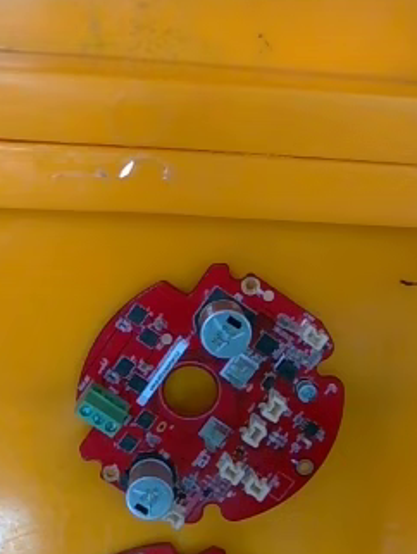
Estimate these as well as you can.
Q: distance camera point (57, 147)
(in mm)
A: 149 mm.
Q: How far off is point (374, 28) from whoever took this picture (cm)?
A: 22.0 cm.
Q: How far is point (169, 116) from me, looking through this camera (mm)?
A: 152 mm.
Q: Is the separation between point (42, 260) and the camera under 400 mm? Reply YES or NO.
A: YES.
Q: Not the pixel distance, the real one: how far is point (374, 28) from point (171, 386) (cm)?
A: 13.5 cm.
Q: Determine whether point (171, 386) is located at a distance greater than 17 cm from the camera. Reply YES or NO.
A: YES.
